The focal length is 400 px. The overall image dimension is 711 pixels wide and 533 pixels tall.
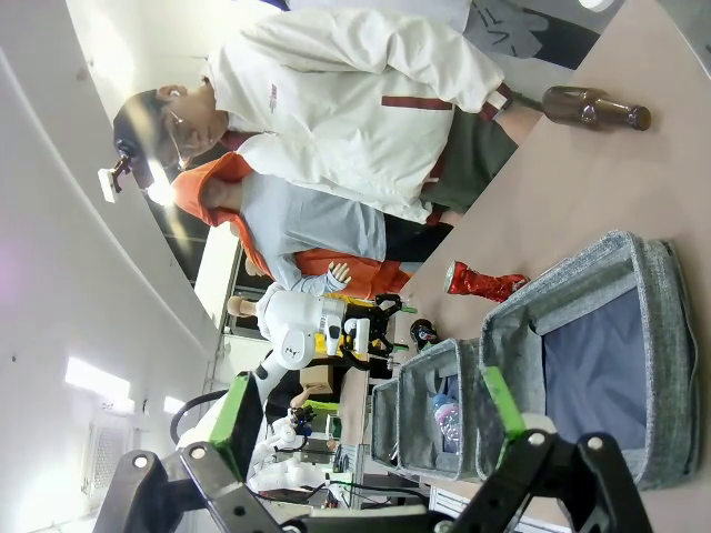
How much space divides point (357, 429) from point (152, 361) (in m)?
2.161

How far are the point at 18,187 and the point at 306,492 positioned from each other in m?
2.471

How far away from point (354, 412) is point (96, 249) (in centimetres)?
206.6

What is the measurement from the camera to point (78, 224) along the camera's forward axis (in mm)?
2096

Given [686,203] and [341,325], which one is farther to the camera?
[341,325]

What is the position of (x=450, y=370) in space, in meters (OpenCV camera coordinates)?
(0.186, 0.188, 0.763)

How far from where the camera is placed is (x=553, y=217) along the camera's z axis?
1.721 ft

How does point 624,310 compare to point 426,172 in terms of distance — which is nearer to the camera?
point 624,310

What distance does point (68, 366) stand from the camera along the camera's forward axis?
2.014m

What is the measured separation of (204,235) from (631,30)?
449.5 centimetres

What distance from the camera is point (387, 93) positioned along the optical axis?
0.755 m

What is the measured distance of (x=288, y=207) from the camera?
1.318 metres

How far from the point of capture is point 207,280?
4698 millimetres

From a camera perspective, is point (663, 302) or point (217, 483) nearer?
point (217, 483)

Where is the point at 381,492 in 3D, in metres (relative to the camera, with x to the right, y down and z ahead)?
(0.159, 1.361, 2.259)

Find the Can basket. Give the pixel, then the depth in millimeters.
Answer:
[656,334], 245 millimeters

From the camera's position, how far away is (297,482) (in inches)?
93.33

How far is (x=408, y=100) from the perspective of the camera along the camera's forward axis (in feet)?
2.478
